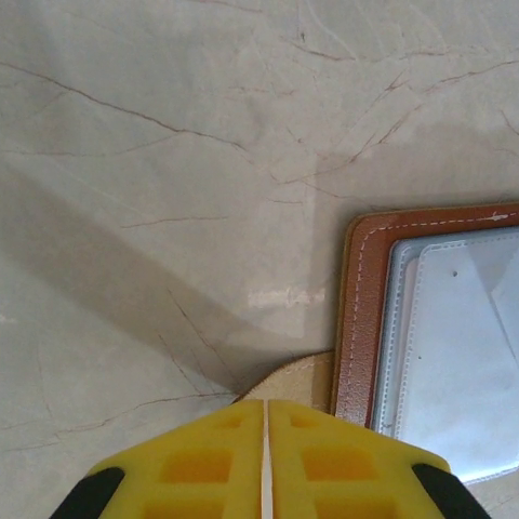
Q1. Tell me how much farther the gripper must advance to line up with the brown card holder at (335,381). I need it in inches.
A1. approx. 1.0in

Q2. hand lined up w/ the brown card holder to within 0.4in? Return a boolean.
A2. false

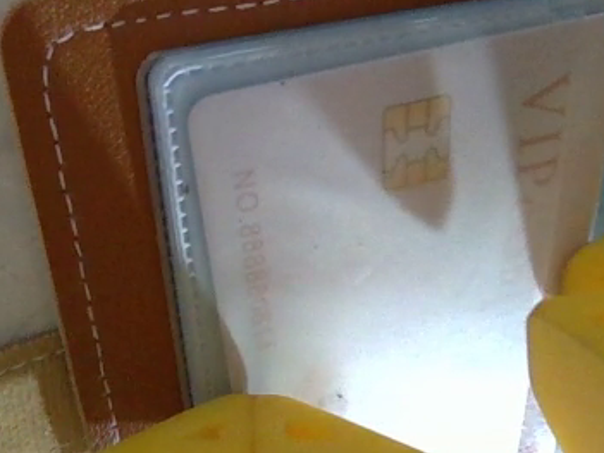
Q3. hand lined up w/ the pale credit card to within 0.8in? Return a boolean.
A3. false

